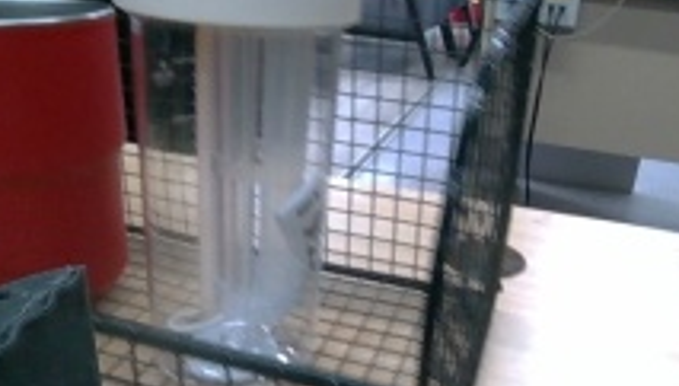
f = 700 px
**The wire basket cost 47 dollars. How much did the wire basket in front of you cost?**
The wire basket cost 47 dollars.

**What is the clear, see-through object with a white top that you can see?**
It is a clear plastic container with a white lid.

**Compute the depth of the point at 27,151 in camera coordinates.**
Roughly 29.3 centimeters

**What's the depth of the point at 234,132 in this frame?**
Roughly 23.4 centimeters

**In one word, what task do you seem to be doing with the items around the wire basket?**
Sorting

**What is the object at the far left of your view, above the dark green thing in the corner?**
A red canister

